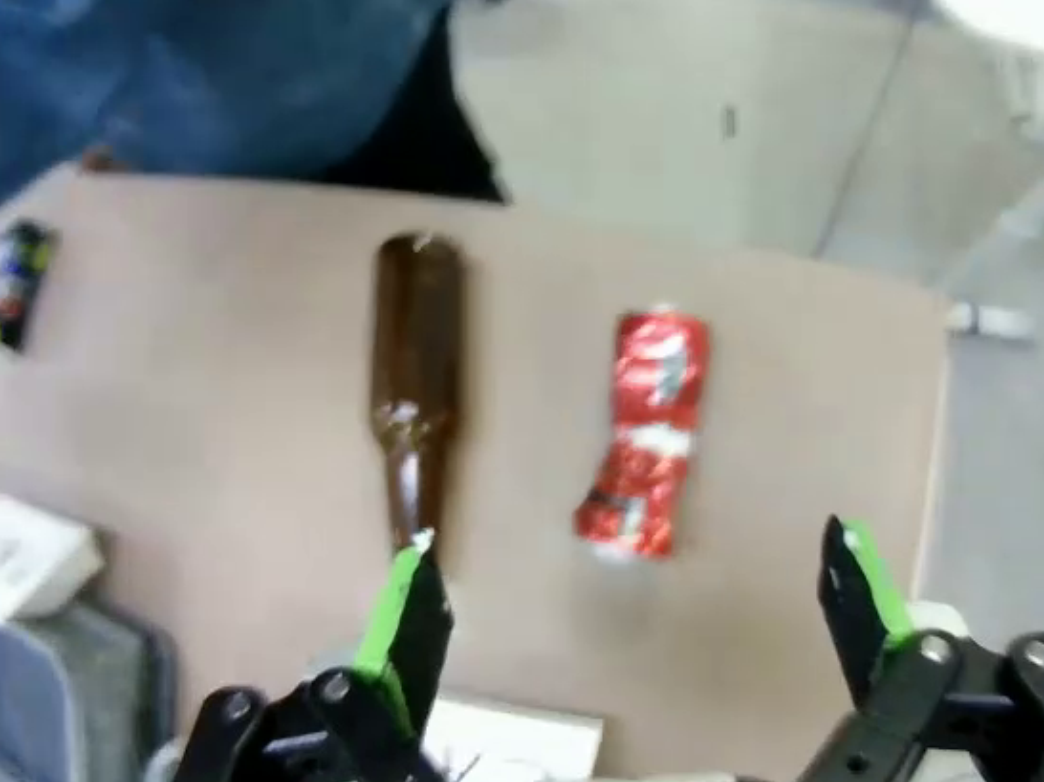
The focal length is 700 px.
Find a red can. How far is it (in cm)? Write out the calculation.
Location: (643, 431)
Edge pixels: (613, 426), (695, 444)
Size in the image = √((695 - 613)² + (444 - 426)²) = 84 px
Actual size ≈ 4.3 cm
Depth = focal length × actual size / size in the image = 700 × 4.3 / 84 = 35.8 cm
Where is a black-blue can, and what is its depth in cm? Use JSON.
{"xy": [18, 285], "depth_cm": 40.8}
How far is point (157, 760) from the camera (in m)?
0.264
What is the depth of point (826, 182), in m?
1.338
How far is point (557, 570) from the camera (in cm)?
37.1
